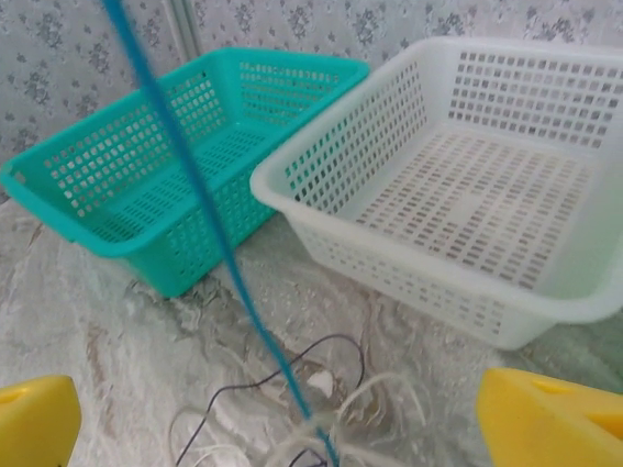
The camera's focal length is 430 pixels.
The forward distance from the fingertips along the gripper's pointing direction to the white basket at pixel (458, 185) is 36.3 cm.
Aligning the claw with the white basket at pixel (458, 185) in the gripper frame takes 19.9 cm right and 7.9 cm down.
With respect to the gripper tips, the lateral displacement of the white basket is 19.9 cm right.
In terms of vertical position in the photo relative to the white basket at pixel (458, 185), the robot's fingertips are further down.
